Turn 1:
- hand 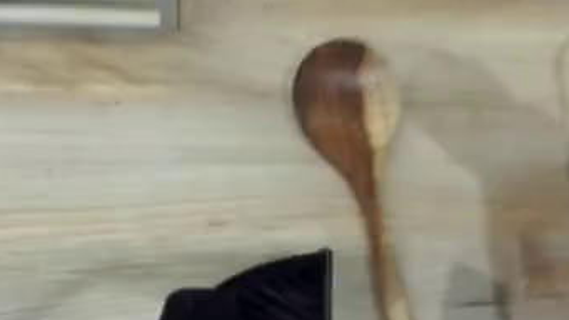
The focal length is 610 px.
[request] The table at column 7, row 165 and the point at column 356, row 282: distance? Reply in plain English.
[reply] I'd say 219 millimeters.
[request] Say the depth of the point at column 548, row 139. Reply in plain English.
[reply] Looks like 422 millimeters.
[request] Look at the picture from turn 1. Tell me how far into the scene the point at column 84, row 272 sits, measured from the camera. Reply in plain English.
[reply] Looks like 360 millimeters.
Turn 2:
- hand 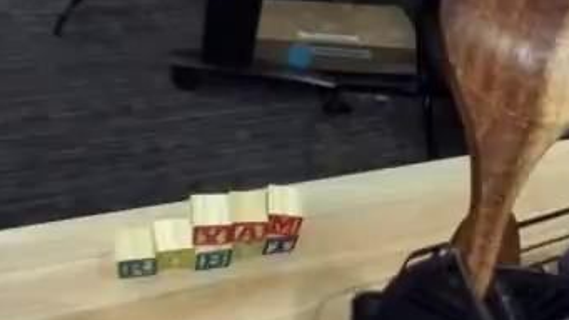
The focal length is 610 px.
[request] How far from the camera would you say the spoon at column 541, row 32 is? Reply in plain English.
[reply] 184 millimeters or so.
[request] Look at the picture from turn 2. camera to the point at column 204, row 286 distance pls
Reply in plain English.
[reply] Close to 515 millimeters.
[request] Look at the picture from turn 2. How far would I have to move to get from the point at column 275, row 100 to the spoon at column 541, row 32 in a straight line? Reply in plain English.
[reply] Best guess: 1852 millimeters.
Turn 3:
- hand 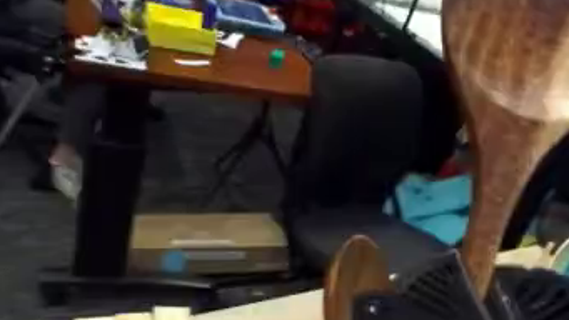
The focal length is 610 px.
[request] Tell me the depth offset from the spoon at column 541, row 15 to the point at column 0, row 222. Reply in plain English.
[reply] Roughly 1981 millimeters.
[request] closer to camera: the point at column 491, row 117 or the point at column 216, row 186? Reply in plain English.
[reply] The point at column 491, row 117 is in front.
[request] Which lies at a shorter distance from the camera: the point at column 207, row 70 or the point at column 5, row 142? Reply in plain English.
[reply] the point at column 207, row 70
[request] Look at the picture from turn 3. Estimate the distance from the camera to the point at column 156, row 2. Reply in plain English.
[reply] Roughly 1908 millimeters.
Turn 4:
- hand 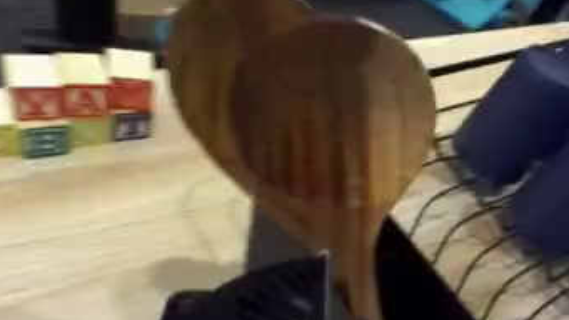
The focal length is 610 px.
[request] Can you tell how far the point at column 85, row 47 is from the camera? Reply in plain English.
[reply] Approximately 1803 millimeters.
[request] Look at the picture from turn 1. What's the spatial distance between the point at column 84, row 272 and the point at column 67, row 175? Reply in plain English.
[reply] Best guess: 59 millimeters.
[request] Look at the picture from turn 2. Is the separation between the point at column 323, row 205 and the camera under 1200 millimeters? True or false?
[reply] True.
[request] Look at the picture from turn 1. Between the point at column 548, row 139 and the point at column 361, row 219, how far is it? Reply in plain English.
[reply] 152 millimeters
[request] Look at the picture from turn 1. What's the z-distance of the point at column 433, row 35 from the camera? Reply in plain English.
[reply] It's about 433 millimeters away.
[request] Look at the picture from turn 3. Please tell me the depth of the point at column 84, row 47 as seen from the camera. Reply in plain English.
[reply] It's roughly 1537 millimeters from the lens.
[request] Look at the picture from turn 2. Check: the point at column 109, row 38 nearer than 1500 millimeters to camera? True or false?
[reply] False.
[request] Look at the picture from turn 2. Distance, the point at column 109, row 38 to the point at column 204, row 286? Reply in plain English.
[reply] Approximately 1657 millimeters.
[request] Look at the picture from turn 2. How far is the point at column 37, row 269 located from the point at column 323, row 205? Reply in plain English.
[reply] Looks like 258 millimeters.
